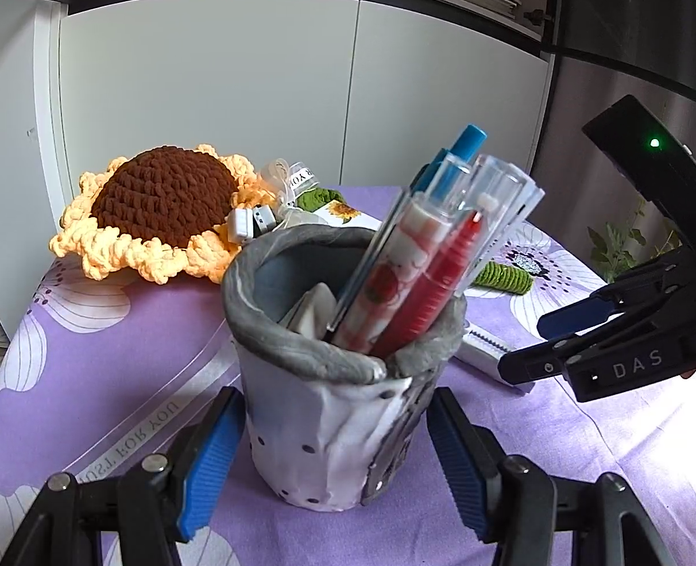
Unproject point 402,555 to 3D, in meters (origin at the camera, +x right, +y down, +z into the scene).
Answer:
(0.024, 0.113, 0.114)

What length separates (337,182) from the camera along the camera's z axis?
68.9cm

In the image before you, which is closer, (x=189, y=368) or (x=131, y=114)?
(x=189, y=368)

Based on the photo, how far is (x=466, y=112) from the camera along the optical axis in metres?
0.690

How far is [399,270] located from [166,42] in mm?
599

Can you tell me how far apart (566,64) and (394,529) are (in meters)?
1.071

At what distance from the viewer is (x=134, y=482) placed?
0.201 ft

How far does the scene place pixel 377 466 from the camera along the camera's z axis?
112mm

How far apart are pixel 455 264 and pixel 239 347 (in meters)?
0.058

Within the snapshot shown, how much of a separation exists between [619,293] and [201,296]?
0.918ft

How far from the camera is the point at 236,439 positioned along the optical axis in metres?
0.105

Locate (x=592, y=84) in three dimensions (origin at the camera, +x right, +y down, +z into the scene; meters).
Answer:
(0.625, -0.519, 0.630)

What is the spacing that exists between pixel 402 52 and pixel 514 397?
0.638 meters

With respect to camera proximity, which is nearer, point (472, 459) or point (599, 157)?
point (472, 459)

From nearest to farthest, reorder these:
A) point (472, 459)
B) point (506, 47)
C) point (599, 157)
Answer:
point (472, 459), point (506, 47), point (599, 157)

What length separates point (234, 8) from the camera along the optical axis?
427 mm

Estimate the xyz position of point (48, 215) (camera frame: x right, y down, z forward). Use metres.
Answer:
(-0.509, -0.125, 0.433)

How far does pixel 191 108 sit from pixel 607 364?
0.630m

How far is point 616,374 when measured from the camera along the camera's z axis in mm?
102

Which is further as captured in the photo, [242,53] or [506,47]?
[506,47]

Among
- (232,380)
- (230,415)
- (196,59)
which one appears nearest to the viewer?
(230,415)

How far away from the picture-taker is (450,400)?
106mm

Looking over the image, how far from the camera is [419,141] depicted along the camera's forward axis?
2.287 ft
